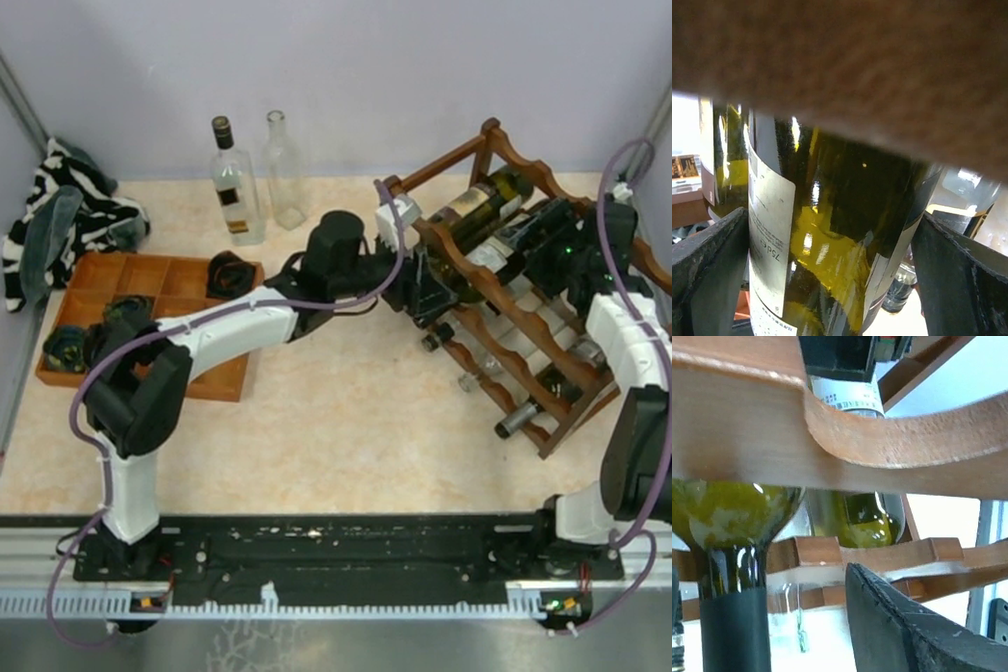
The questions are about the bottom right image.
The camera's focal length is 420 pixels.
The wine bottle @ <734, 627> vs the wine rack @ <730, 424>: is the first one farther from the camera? yes
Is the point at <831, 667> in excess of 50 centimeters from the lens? no
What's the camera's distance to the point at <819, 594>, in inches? 12.9 inches
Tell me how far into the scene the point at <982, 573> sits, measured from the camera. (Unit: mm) 351 millimeters
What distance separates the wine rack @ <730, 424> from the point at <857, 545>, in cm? 29.1 centimeters
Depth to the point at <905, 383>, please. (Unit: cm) 37.7 centimeters
